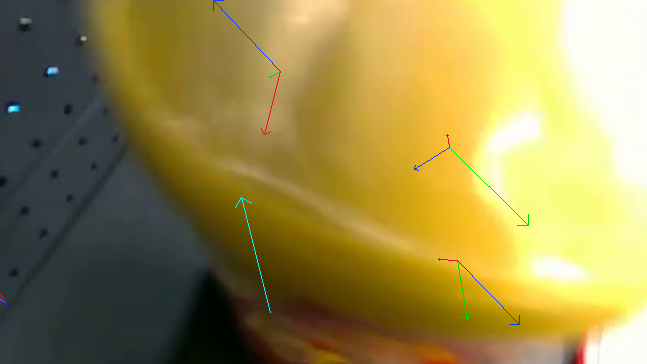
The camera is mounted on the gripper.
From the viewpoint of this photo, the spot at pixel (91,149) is 244 millimeters away.
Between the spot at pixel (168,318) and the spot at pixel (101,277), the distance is 45 millimeters.
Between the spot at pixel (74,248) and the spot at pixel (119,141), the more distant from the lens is the spot at pixel (119,141).
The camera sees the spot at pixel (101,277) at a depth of 219 millimeters.
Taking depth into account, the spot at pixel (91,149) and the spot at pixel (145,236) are 62 millimeters apart.
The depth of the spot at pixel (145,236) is 238 millimeters.
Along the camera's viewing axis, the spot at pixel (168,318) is 213 millimeters out.
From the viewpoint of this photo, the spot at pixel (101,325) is 205 millimeters away.
